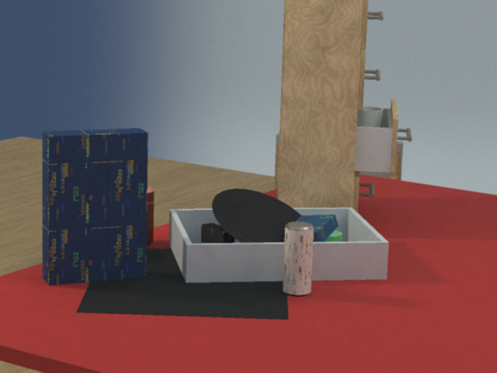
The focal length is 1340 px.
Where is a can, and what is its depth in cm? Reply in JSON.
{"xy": [297, 259], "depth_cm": 249.8}
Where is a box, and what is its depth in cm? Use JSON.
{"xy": [94, 205], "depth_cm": 253.7}
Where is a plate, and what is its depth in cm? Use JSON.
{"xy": [252, 215], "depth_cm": 276.2}
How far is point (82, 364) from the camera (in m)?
2.120
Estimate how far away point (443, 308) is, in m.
2.478
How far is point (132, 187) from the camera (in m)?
2.559
